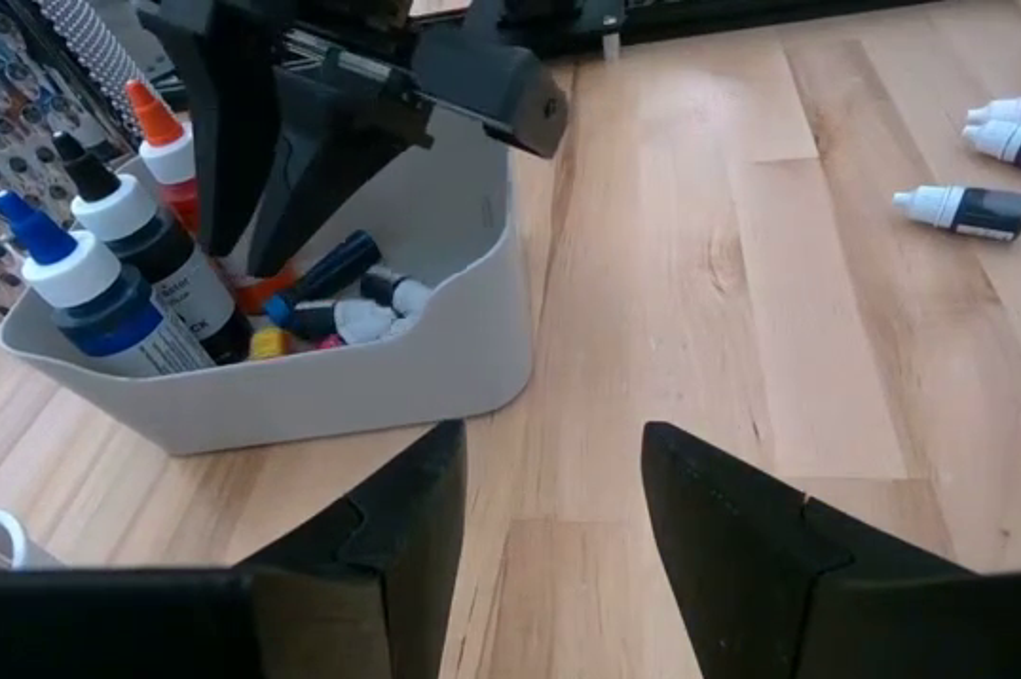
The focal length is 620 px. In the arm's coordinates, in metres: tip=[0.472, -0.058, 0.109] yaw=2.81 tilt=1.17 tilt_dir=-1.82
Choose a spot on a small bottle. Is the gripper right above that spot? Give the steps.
Small bottle: pixel (976, 211)
Where the gripper would land: (602, 673)
Offset right in the picture ~ 0.178 m
Offset up in the picture ~ 0.162 m
Picture right, in the arm's axes = (cos(yaw), sin(yaw)) = (cos(2.81), sin(2.81)) = (-0.946, 0.326)
Picture up, in the arm's axes = (-sin(yaw), cos(yaw)) = (-0.326, -0.946)
Move = offset right * picture right + offset up * picture up = 0.178 * (-0.946, 0.326) + 0.162 * (-0.326, -0.946) = (-0.221, -0.095) m
New position = tip + move = (0.472, -0.058) + (-0.221, -0.095) = (0.251, -0.153) m
Distance to move = sqrt((-0.221)**2 + (-0.095)**2) = 0.241 m
Lined up (within 0.02 m)? 0.241 >= 0.02, so no
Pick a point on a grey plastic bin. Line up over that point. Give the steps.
Grey plastic bin: pixel (448, 370)
Where the gripper would land: (602, 673)
Offset right in the picture ~ -0.044 m
Offset up in the picture ~ 0.093 m
Picture right, in the arm's axes = (cos(yaw), sin(yaw)) = (cos(2.81), sin(2.81)) = (-0.946, 0.326)
Picture up, in the arm's axes = (-sin(yaw), cos(yaw)) = (-0.326, -0.946)
Move = offset right * picture right + offset up * picture up = -0.044 * (-0.946, 0.326) + 0.093 * (-0.326, -0.946) = (0.011, -0.102) m
New position = tip + move = (0.472, -0.058) + (0.011, -0.102) = (0.483, -0.160) m
Distance to move = sqrt(0.011**2 + (-0.102)**2) = 0.103 m
Lined up already (within 0.02 m)? 0.103 >= 0.02, so no
